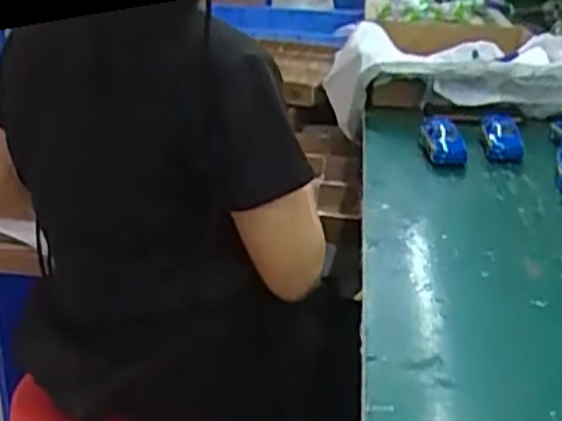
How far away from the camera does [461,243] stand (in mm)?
875

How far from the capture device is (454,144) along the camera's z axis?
109.8 cm

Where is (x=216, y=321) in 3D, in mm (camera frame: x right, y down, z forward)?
(-81, 141, 1015)

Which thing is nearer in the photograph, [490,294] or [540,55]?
[490,294]

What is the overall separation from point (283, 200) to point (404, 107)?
0.613 meters

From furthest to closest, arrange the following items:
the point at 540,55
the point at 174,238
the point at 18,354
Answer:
the point at 540,55, the point at 18,354, the point at 174,238

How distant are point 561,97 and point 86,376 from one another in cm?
82.9

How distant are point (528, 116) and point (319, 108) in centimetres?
59.2

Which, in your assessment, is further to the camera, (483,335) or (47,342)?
(47,342)

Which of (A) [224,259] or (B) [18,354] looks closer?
(A) [224,259]

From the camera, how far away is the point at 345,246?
1.129 m

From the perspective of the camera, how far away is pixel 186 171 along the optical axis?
800 mm

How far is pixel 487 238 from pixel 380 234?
0.119m

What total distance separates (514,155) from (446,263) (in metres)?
0.363

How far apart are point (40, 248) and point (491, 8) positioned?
1.177 m

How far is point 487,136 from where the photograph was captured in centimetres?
110.7

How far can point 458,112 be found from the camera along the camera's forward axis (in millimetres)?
1225

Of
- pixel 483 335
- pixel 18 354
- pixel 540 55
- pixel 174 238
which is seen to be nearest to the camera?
pixel 483 335

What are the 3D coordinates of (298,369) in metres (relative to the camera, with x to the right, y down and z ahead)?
(0.024, 0.215, 1.080)

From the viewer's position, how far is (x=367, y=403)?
61.3cm

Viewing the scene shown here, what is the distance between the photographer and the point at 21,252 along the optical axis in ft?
4.405

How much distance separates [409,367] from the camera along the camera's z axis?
26.41 inches

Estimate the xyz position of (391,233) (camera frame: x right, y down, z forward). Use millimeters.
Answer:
(126, 26, 906)
